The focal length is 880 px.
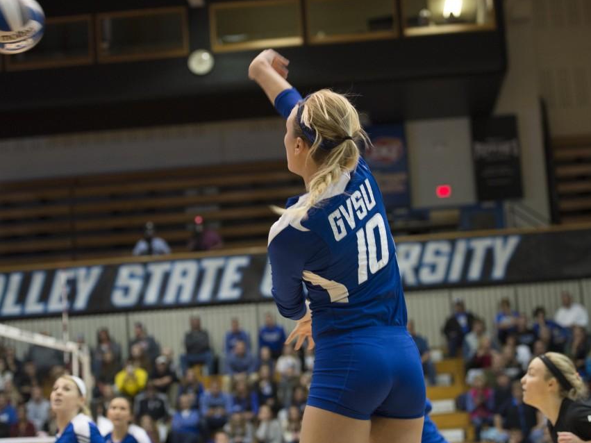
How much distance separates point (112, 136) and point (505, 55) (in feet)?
33.6

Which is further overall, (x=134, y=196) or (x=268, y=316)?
(x=134, y=196)

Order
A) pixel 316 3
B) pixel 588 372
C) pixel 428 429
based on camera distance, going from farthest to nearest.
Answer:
pixel 316 3
pixel 588 372
pixel 428 429

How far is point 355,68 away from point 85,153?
26.0ft

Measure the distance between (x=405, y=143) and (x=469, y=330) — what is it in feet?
21.2

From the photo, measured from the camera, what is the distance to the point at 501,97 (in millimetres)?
22539

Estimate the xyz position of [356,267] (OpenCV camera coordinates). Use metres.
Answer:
(0.21, 0.16, 2.97)

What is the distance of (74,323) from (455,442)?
8.27 meters

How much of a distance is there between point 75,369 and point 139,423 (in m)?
4.75

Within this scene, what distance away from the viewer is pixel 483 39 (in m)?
19.4

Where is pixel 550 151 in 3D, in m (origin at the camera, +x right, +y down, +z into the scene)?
(6.53, -1.79, 22.69)

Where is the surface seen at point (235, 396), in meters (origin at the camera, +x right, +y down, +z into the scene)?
(-1.09, 3.19, 16.01)

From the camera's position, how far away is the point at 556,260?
60.1 ft

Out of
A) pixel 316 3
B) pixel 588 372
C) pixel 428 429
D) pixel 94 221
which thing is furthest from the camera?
pixel 94 221

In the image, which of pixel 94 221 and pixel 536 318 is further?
pixel 94 221

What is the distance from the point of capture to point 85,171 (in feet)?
75.6

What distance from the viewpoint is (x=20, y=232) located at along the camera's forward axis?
2282 centimetres

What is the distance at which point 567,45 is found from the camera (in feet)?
76.3

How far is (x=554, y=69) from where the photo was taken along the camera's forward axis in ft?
76.4

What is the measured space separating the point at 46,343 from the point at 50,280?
26.8ft

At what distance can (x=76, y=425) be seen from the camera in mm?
5540

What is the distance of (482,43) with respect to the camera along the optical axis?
19343 mm

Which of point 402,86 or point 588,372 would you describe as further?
point 402,86
